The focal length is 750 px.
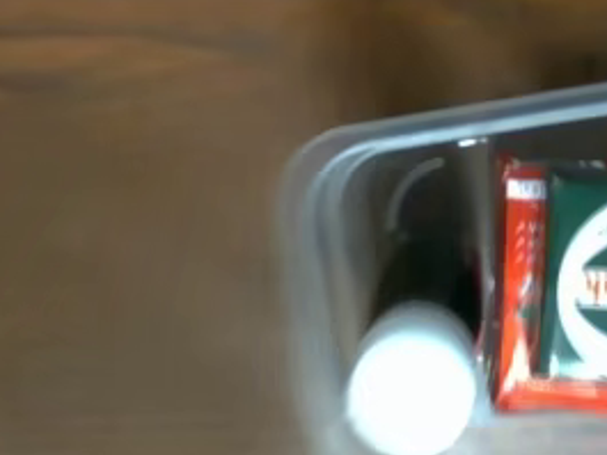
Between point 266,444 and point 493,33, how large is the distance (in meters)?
0.181

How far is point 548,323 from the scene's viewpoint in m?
0.207

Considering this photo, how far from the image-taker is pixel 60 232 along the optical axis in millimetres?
301

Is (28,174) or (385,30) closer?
(385,30)

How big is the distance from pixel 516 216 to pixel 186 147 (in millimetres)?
127

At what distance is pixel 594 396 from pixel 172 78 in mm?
187

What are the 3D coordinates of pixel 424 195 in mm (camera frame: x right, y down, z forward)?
(45, -11, 273)

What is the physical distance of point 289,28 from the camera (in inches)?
10.79

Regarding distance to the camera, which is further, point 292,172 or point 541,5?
point 292,172

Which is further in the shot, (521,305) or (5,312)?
(5,312)

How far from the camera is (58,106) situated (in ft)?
0.963

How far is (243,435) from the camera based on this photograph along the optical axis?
300mm

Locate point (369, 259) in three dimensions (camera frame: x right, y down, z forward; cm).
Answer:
(2.6, 1.2, 28.1)

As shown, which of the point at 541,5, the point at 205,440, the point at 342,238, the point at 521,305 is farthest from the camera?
the point at 205,440

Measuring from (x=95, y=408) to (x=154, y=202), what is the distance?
0.090m

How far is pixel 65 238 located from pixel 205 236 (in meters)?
0.056

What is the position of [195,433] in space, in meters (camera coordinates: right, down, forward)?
(-0.043, 0.085, 0.304)

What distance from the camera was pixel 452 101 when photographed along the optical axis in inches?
10.54

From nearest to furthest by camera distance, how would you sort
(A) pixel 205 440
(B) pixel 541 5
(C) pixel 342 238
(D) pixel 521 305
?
(D) pixel 521 305 < (B) pixel 541 5 < (C) pixel 342 238 < (A) pixel 205 440

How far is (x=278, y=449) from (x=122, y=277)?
0.092 m

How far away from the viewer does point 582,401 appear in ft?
0.773

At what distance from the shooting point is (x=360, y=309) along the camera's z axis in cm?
28.5

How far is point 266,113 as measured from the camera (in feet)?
0.918
